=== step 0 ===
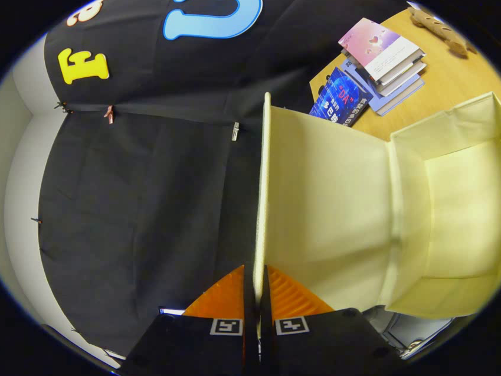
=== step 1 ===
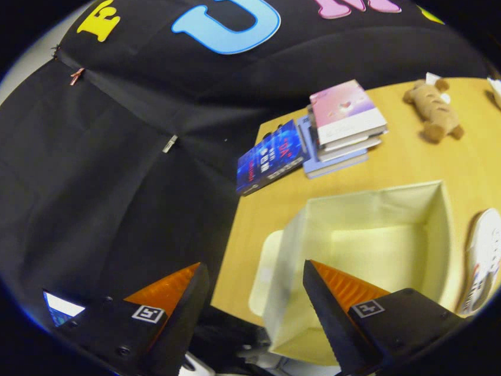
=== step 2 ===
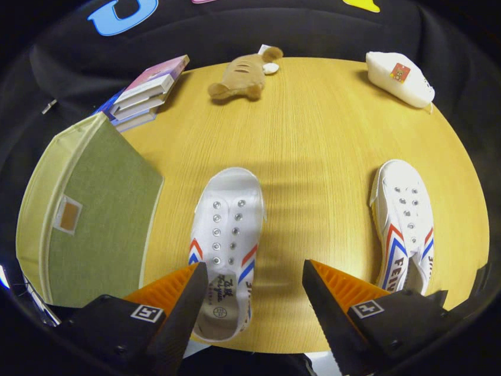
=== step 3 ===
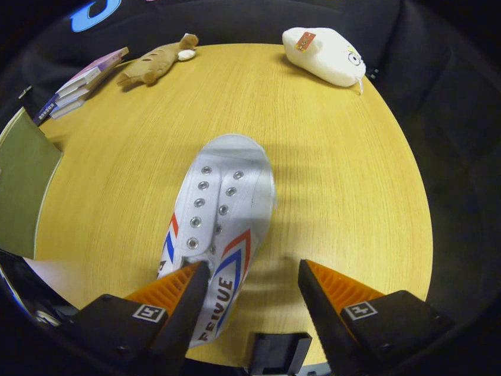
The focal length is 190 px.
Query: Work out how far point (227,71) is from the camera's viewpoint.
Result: around 13.8 in
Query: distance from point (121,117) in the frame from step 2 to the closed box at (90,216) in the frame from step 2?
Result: around 15.5 in
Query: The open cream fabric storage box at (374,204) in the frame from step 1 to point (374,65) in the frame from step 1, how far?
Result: around 23.6 in
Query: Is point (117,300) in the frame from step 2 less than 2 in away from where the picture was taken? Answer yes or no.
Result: no
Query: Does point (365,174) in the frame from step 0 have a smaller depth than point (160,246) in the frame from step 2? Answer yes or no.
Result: yes
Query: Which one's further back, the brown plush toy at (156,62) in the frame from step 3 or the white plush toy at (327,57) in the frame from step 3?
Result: the brown plush toy
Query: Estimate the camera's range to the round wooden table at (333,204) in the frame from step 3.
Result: around 7.9 in
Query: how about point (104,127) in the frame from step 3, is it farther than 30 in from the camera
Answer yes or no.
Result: no
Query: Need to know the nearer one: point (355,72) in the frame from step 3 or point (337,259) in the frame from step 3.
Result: point (337,259) in the frame from step 3
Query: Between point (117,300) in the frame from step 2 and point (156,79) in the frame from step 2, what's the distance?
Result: around 20.0 in
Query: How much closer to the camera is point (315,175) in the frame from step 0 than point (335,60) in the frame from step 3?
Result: 2.6 in
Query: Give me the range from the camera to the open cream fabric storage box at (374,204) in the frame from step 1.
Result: around 9.3 in
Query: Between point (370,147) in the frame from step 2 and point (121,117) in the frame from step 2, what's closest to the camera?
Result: point (370,147) in the frame from step 2
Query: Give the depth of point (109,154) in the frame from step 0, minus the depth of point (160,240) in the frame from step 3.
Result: 23.5 in
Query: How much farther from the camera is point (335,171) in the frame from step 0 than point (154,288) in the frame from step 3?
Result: 3.9 in
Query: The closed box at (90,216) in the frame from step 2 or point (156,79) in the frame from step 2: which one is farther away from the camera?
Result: point (156,79) in the frame from step 2
